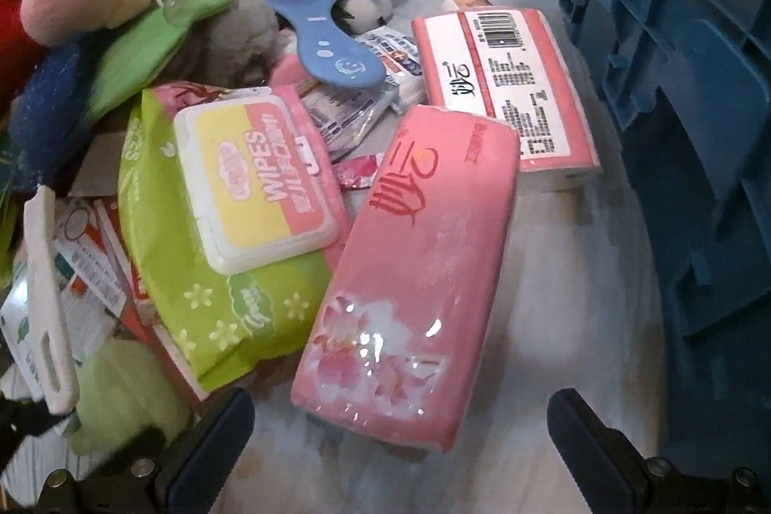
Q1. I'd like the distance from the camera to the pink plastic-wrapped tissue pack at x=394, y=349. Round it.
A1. 11 cm.

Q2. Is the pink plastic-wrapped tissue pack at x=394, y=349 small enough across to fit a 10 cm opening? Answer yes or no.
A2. Yes.

